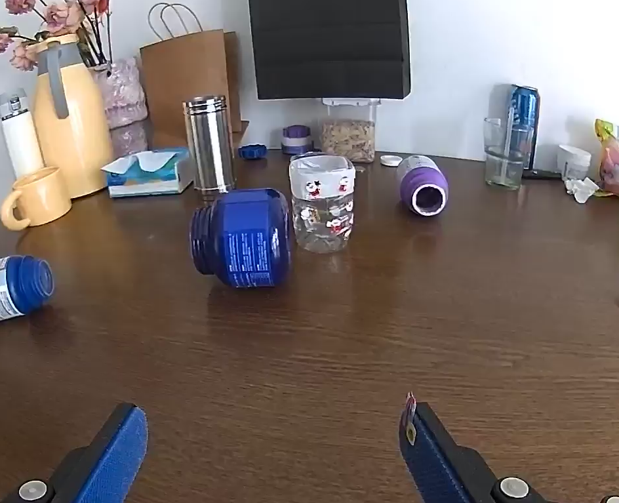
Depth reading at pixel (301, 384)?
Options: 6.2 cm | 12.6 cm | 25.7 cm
25.7 cm
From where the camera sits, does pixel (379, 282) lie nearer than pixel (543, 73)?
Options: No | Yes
Yes
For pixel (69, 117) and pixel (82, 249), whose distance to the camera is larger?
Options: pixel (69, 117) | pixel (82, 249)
pixel (69, 117)
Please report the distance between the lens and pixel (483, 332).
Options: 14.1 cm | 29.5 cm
29.5 cm
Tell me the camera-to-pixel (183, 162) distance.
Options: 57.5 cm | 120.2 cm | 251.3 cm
57.5 cm
